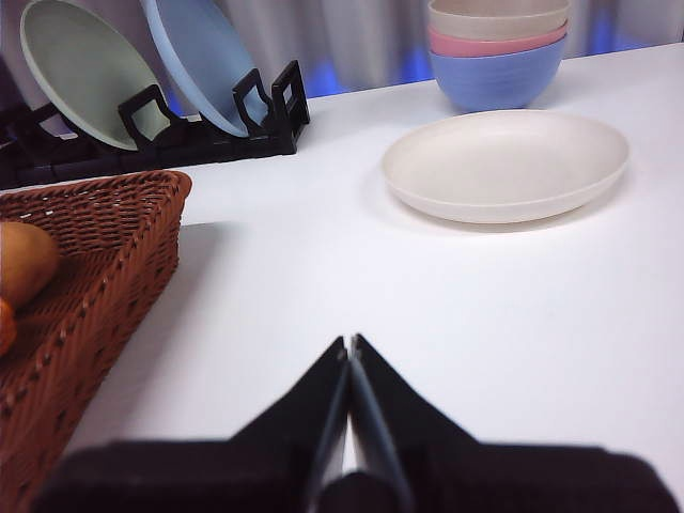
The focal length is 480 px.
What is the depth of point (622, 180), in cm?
39.4
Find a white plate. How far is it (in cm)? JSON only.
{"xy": [502, 166], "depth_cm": 44.1}
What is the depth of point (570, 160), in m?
0.419
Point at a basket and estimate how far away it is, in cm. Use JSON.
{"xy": [114, 227], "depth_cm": 39.7}
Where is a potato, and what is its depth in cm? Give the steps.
Pixel: (29, 253)
Opposite edges: (29, 224), (29, 300)
Span in pixels = 300 - 224 = 76 px
True span ~ 5.4 cm
Depth = focal length * true span / span in pixels = 480 * 5.4 / 76 = 34.1 cm
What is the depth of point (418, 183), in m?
0.438
